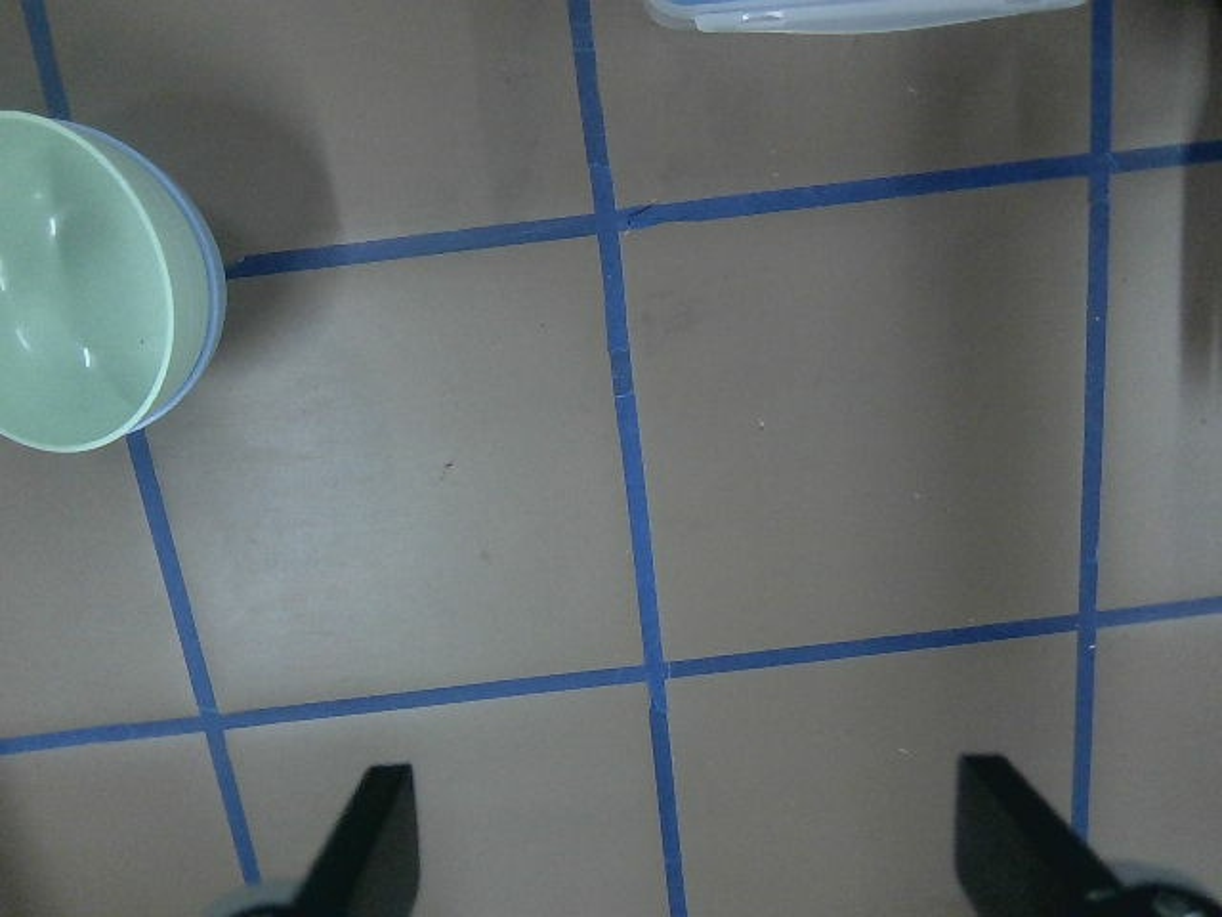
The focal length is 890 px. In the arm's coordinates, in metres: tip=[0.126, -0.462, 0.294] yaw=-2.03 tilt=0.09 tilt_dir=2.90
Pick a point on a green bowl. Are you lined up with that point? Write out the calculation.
Green bowl: pixel (111, 285)
Where the gripper would land: (628, 457)
Offset right in the picture ≈ -0.242 m
Offset up in the picture ≈ 0.092 m
Picture right, in the arm's axes = (cos(yaw), sin(yaw)) = (cos(-2.03), sin(-2.03)) = (-0.443, -0.896)
Picture up, in the arm's axes = (-sin(yaw), cos(yaw)) = (0.896, -0.443)
Move = offset right * picture right + offset up * picture up = -0.242 * (-0.443, -0.896) + 0.092 * (0.896, -0.443) = (0.190, 0.176) m
Goal = tip + move = (0.126, -0.462) + (0.190, 0.176) = (0.316, -0.286) m
Distance to move = sqrt(0.190^2 + 0.176^2) = 0.259 m
Lined up (within 0.02 m)? 0.259 >= 0.02, so no
